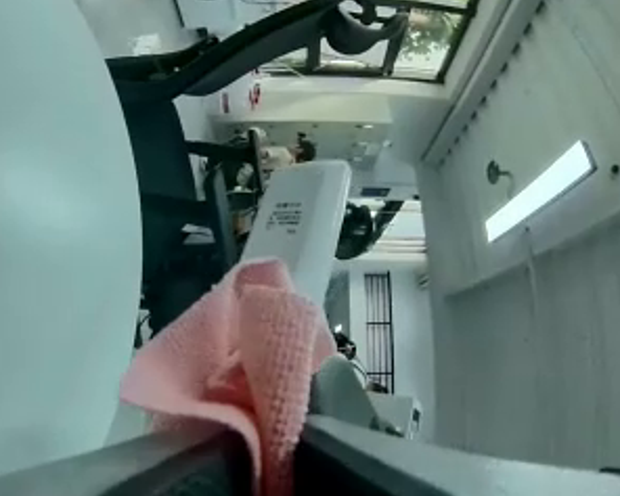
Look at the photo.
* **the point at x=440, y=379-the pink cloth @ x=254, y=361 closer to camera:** The pink cloth @ x=254, y=361.
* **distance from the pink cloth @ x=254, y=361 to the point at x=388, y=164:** 15.9 ft.
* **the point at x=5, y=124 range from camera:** 0.5 ft.
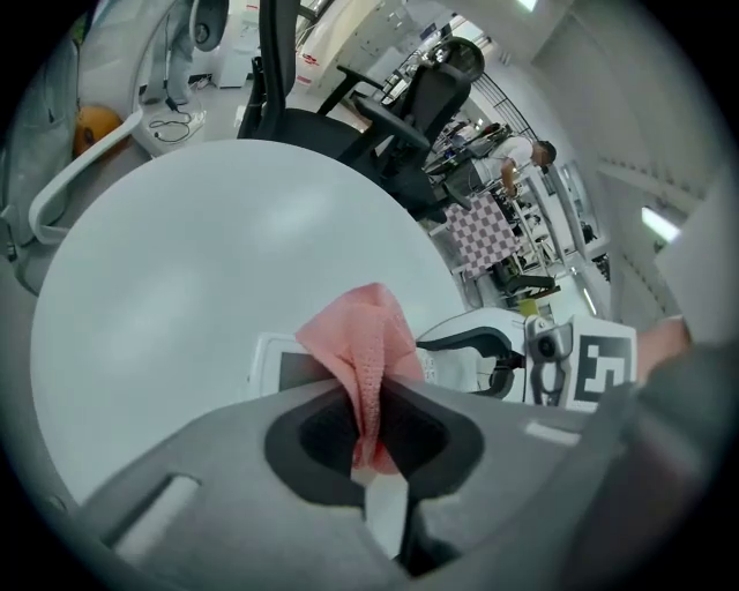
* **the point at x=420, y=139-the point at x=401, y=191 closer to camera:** The point at x=420, y=139.
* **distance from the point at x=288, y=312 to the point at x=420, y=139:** 1.9 ft.
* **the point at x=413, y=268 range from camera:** 0.8 ft.
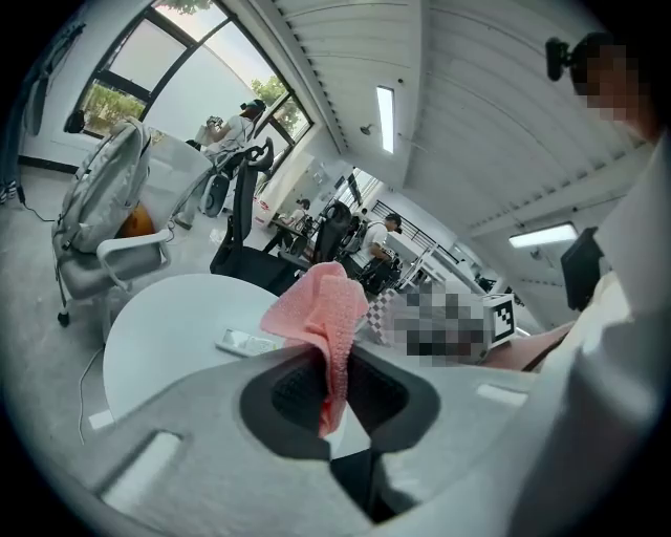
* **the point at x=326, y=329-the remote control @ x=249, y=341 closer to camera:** The point at x=326, y=329.
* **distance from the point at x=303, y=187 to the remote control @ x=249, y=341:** 11.8 ft.
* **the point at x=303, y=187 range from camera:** 10.8 ft.
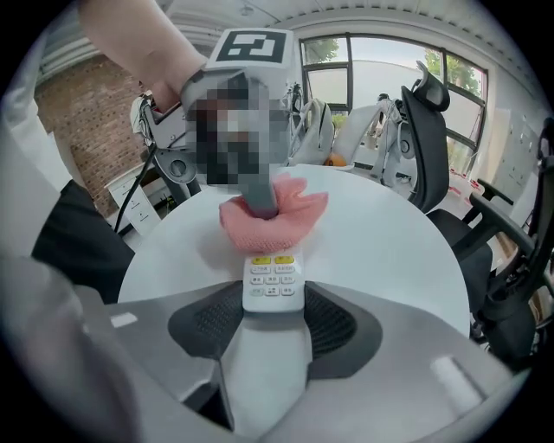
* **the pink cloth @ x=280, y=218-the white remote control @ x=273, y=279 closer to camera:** The white remote control.
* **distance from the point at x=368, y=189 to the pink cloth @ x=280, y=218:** 0.7 ft.
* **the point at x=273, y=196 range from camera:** 0.4 ft.
